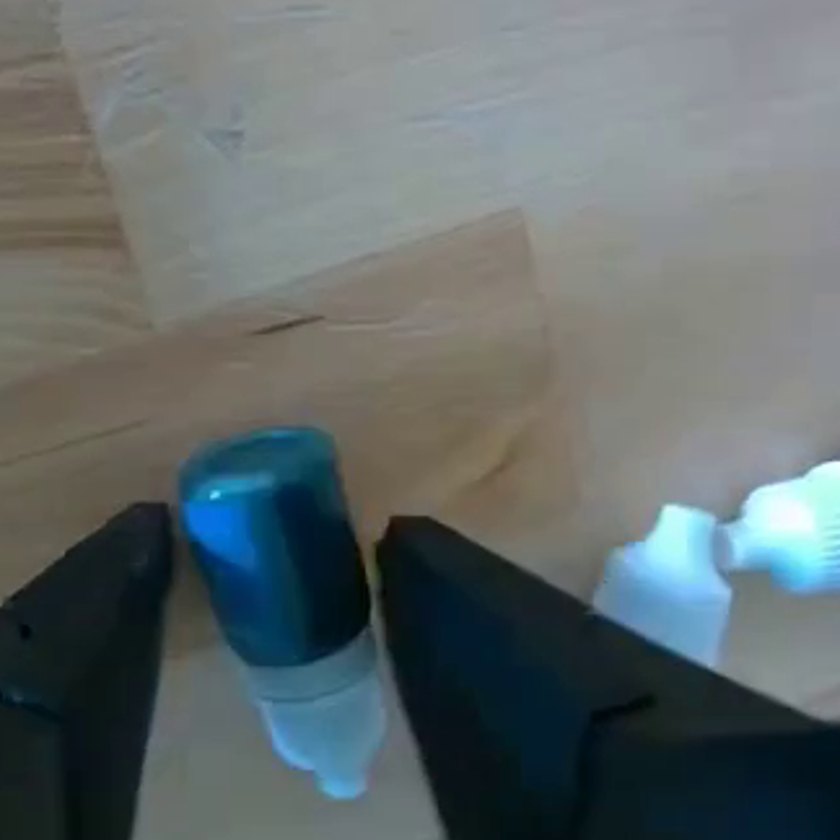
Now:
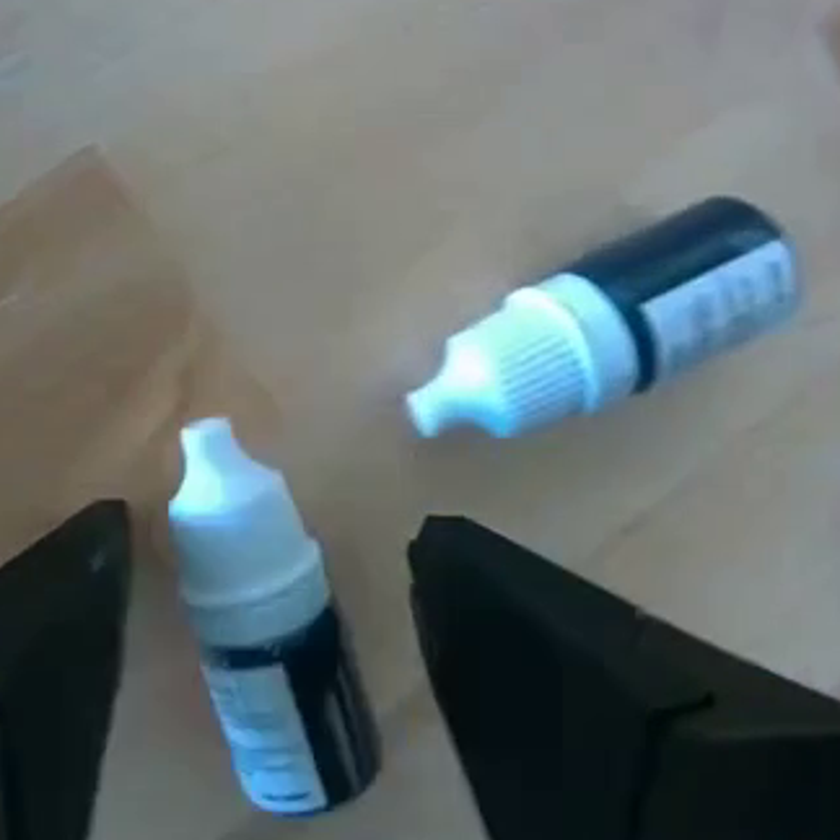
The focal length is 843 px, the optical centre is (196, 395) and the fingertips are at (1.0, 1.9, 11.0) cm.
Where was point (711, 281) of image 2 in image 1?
out of view
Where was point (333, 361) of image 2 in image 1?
[646, 471]
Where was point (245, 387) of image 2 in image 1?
[561, 467]
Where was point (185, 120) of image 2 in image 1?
[609, 212]
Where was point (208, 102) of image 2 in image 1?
[636, 202]
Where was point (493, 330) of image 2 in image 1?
[820, 493]
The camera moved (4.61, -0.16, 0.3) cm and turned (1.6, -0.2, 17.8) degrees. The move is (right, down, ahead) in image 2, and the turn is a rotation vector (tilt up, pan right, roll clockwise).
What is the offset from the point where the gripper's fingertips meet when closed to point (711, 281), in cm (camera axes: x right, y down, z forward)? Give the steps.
Same point in image 1: out of view, so can't triangulate
Depth by eye ≈ 10.5 cm
Right of the camera = (x - centre x) * depth / focal length = (711 - 196) * 10.5 / 843 = 6.4 cm
Down from the camera = (y - centre y) * depth / focal length = (281 - 395) * 10.5 / 843 = -1.4 cm
Offset = (right, down, depth) - fingertips = (6.4, -1.4, 10.5) - (1.0, 1.9, 11.0) = (5.4, -3.3, -0.5) cm
Between the fingers? no
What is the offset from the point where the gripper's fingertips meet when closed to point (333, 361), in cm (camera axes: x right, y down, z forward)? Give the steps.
Same point in image 1: (646, 471)
Lens distortion: small
Without the rotation = (646, 471) rotated by (-1.6, 0.2, -17.8) degrees = (655, 352)
Disparity in x = 655 - 333 = 322 px
Pixels from centre = 655 - 196 = 459 px
Depth = (focal length * move right - pixels from centre * move ahead) / disparity = (843 * 4.61 - 459 * 0.3) / 322 = (3886.23 - 137.7) / 322 = 3748.53 / 322 = 11.6 cm
Right of the camera = (x - centre x) * depth / focal length = (333 - 196) * 11.6 / 843 = 1.9 cm
Down from the camera = (y - centre y) * depth / focal length = (361 - 395) * 11.6 / 843 = -0.5 cm
Offset = (right, down, depth) - fingertips = (1.9, -0.5, 11.6) - (1.0, 1.9, 11.0) = (0.9, -2.4, 0.6) cm
Between the fingers? no
